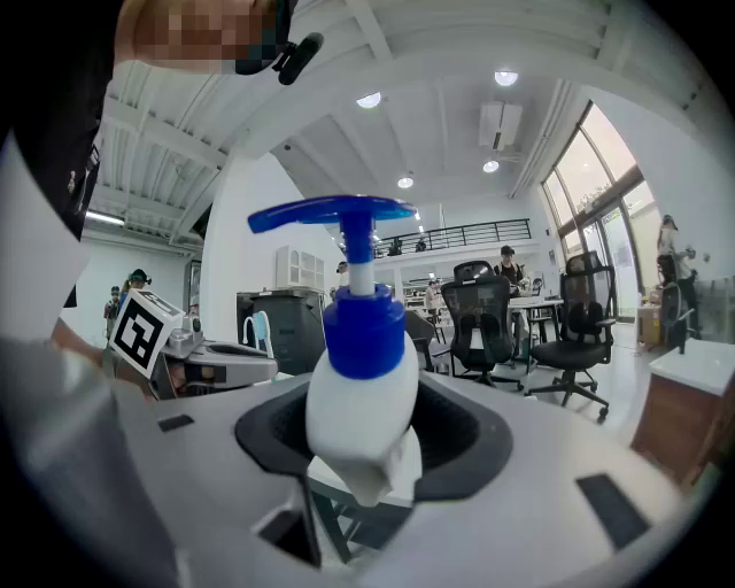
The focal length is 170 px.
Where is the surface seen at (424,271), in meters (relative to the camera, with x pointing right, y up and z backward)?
(1.899, 0.689, -6.360)

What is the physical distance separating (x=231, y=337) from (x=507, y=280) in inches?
79.76

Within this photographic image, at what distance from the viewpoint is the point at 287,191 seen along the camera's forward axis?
9.523ft

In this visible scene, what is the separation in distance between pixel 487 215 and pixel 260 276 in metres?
6.759

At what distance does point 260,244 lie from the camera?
7.454 ft

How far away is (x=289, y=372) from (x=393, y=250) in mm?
6060

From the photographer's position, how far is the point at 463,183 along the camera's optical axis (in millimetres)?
5145

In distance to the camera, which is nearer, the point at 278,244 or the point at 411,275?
the point at 278,244

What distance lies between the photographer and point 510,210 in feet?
15.387

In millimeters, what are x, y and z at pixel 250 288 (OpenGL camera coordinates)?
(-1677, 13, -2065)

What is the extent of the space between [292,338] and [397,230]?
6303 mm

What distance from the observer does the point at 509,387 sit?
1.196 metres

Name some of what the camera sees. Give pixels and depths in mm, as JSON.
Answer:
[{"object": "blue-pump bottle", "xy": [357, 397], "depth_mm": 59}]

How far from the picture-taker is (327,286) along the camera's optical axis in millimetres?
3768

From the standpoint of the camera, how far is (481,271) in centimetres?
110.5

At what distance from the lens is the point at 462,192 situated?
527.9 centimetres

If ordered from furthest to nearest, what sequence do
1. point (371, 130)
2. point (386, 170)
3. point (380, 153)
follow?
point (386, 170) > point (380, 153) > point (371, 130)

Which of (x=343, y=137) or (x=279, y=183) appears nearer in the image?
(x=279, y=183)
